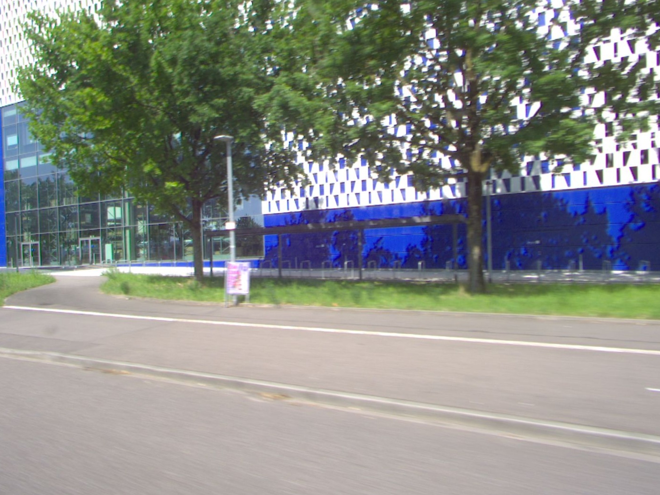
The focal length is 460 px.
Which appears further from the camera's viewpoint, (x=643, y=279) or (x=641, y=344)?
(x=643, y=279)

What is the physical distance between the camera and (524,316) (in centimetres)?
998

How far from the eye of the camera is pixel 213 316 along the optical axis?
10940 mm

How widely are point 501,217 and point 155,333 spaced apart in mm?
22506

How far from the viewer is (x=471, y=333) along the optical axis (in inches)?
336

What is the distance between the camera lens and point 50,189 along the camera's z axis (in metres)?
57.0

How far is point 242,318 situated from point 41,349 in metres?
4.26

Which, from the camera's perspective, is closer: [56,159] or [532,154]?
[532,154]

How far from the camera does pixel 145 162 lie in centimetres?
1520

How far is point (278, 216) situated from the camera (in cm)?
3202

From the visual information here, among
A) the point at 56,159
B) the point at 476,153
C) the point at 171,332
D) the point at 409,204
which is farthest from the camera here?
the point at 409,204

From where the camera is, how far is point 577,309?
1026 centimetres

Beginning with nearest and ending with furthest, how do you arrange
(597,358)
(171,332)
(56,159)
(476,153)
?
(597,358)
(171,332)
(476,153)
(56,159)

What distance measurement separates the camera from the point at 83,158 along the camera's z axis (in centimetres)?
1810

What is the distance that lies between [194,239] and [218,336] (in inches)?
493

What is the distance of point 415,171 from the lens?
1578 centimetres

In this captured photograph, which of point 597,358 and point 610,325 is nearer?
point 597,358

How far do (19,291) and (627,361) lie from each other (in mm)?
19414

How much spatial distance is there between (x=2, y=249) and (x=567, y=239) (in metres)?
48.1

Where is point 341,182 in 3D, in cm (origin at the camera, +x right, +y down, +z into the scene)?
(68, -403, 3042)

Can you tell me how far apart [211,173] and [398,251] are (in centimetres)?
1348

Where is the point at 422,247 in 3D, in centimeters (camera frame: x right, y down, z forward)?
(546, 2, 2858)

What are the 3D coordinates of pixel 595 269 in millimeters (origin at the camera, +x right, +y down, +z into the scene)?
(13586, 1095, 25438)
